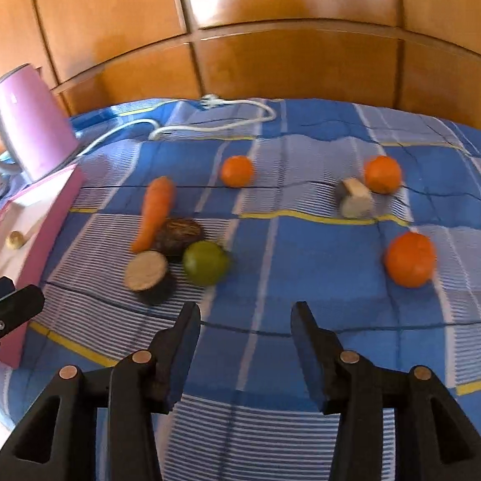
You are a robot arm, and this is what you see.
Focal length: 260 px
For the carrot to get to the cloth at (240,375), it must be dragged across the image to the right.
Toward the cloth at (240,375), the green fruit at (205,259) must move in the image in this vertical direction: down.
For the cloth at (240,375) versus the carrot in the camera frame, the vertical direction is down.
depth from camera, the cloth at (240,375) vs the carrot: closer
